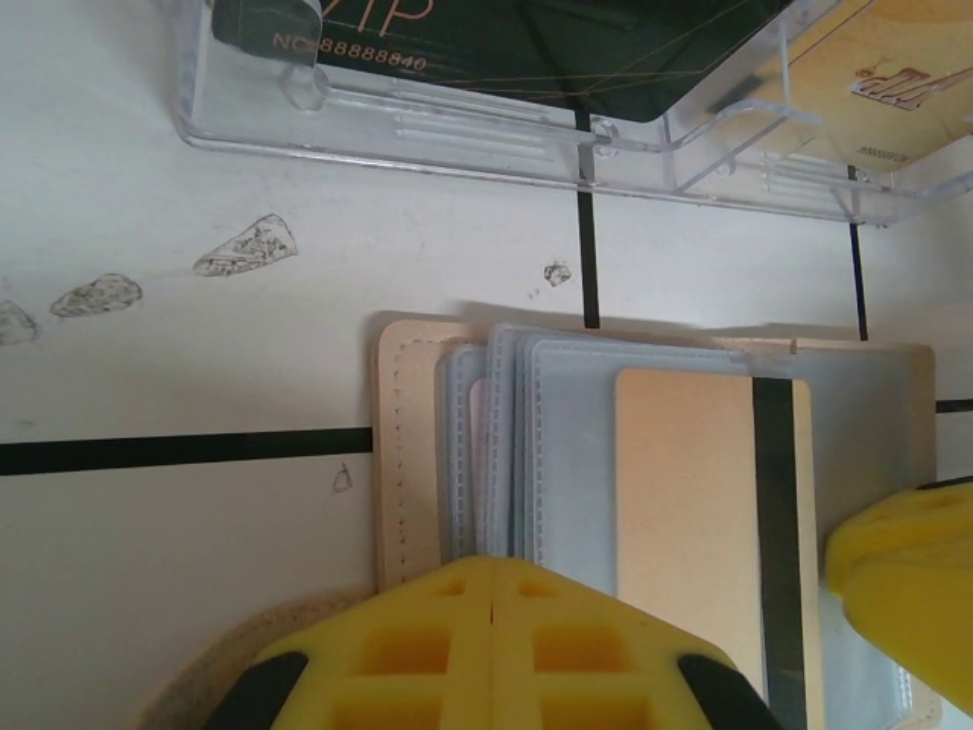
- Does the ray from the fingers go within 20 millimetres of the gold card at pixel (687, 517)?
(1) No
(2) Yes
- (1) No
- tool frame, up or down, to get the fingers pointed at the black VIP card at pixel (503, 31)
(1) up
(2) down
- (1) up
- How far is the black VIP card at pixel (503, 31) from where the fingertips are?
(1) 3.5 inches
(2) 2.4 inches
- (1) 3.5 inches
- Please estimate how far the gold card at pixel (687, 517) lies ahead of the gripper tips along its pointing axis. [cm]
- 1.8 centimetres
